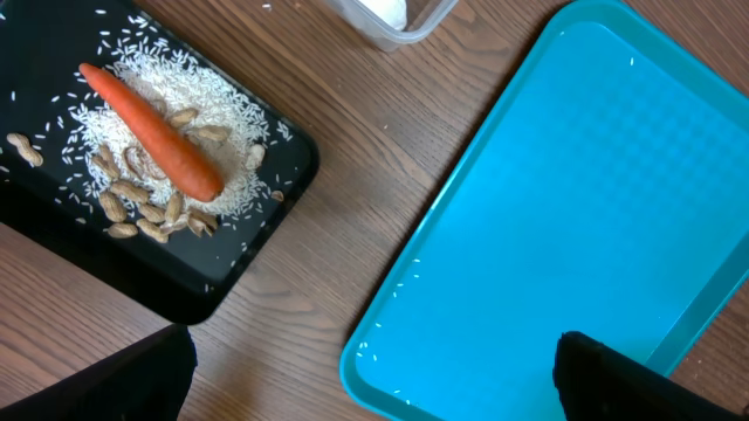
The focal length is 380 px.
State whether the carrot at column 191, row 171 appears left or right of the gripper. Answer in a sentence.
It's left for the carrot at column 191, row 171.
How far are the gripper fingertips from the teal tray at column 581, row 234? Tell me briefly.
320 mm from the fingertips.
Is 100 mm more than the distance from the fingertips to the black tray at column 178, row 276? (yes/no)
No
What forward advance puts the fingertips level with the carrot at column 191, row 171? Tell me briefly.
Close to 192 mm.
